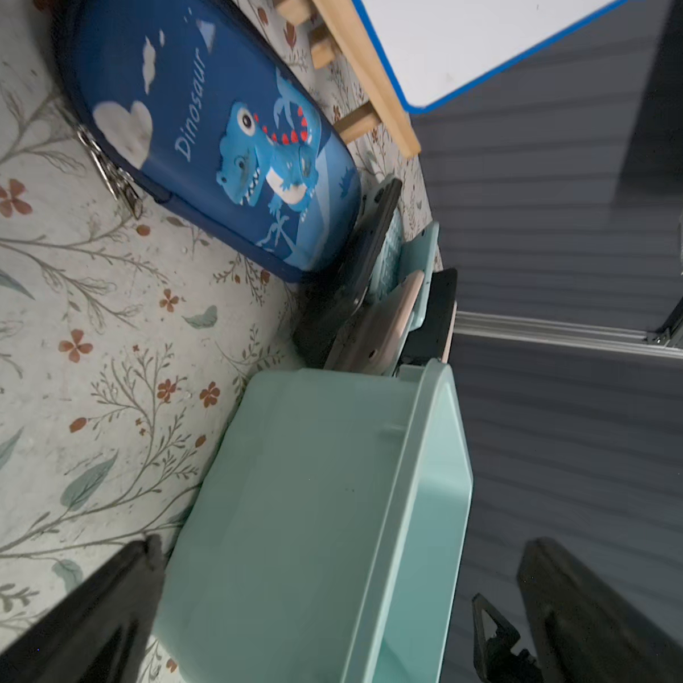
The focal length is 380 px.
For the pale teal storage box at (311, 572) to reach the dinosaur pouch, which vertical direction in the image does it need to move? up
Toward the pale teal storage box at (311, 572): must the dinosaur pouch shift left or right in the frame? right
